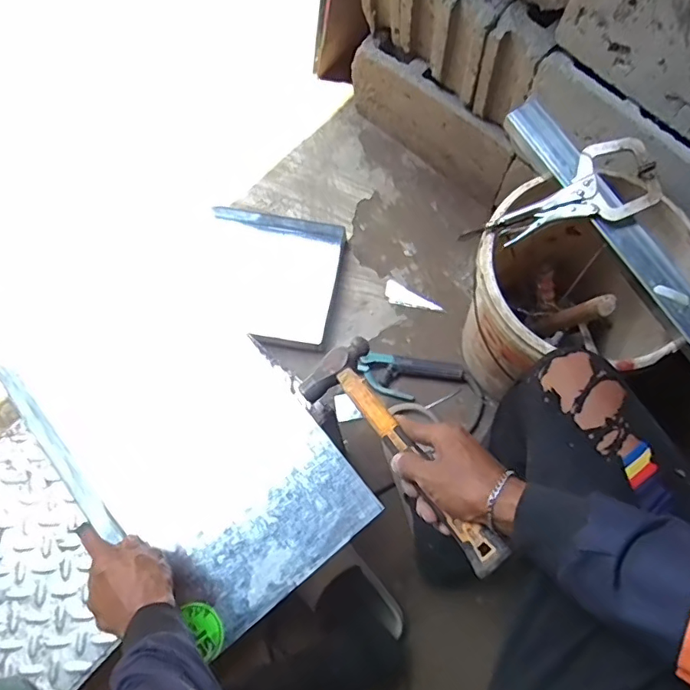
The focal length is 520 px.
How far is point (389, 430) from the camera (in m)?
0.515
